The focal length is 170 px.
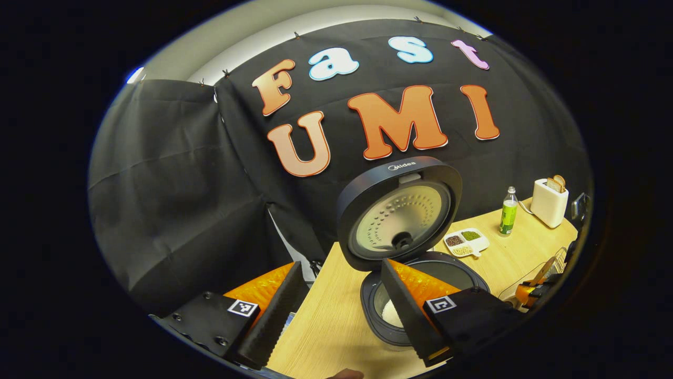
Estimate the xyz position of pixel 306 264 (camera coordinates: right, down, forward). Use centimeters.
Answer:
(-23.6, 66.9, 120.6)

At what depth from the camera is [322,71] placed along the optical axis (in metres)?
0.596

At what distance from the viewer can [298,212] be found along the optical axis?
1.027 meters

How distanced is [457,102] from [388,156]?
16.84 inches

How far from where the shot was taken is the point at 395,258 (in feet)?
1.054

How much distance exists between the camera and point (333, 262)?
0.685 metres

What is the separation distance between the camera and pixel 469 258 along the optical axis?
387 millimetres

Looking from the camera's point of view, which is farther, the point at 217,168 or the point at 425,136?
the point at 217,168

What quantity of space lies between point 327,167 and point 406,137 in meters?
0.384

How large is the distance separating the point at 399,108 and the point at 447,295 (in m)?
0.689

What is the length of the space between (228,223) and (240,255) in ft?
0.604

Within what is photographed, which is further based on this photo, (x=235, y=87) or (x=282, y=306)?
(x=235, y=87)

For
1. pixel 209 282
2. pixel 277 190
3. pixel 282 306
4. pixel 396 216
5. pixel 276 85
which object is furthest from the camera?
pixel 277 190

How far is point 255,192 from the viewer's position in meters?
0.953

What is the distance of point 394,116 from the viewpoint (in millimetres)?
579

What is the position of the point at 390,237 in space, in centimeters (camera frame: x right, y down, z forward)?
(10.4, 10.3, 30.1)

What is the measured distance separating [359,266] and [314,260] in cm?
100.6

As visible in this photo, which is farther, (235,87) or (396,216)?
(235,87)

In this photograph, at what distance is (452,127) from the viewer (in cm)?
51.8

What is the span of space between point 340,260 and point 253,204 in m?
0.606

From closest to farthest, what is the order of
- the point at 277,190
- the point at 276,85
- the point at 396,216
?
the point at 396,216 → the point at 276,85 → the point at 277,190

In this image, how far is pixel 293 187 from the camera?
3.041ft

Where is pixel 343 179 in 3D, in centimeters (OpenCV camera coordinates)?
(3.3, -5.8, 76.2)
